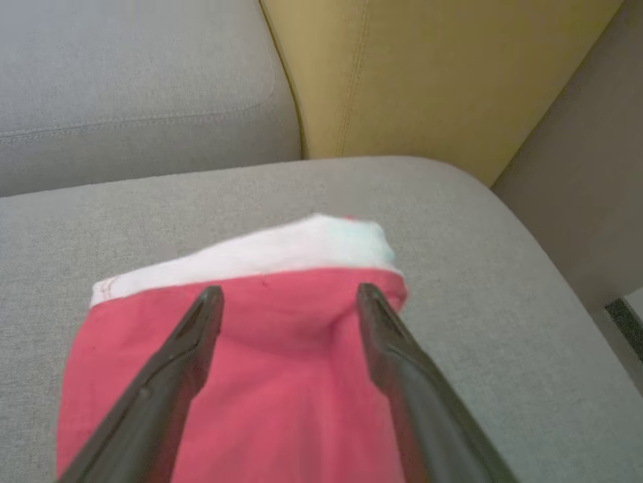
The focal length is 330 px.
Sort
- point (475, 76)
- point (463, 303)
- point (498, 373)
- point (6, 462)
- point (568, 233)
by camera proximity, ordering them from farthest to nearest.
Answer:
point (568, 233)
point (475, 76)
point (463, 303)
point (498, 373)
point (6, 462)

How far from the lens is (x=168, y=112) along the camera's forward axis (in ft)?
1.318

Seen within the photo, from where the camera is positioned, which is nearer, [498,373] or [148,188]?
[498,373]

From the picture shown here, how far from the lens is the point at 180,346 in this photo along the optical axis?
0.256 feet

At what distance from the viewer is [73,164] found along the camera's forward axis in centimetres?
38.5

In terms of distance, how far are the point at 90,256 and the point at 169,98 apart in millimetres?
266

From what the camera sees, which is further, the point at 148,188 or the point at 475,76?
the point at 475,76

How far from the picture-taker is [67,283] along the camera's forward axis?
0.203 m

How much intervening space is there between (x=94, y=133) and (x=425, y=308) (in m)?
0.416

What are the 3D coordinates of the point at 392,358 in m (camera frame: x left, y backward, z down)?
(-0.017, -0.080, 0.028)

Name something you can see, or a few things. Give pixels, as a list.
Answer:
- garment (284, 362)

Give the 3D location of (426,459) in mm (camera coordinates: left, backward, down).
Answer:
(-19, -59, 40)

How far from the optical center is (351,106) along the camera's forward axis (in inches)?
15.87

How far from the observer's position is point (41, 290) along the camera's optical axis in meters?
0.197

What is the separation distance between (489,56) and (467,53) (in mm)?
26

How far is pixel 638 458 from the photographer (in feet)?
0.650

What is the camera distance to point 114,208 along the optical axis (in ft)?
0.848

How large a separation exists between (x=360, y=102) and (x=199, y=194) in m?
0.219
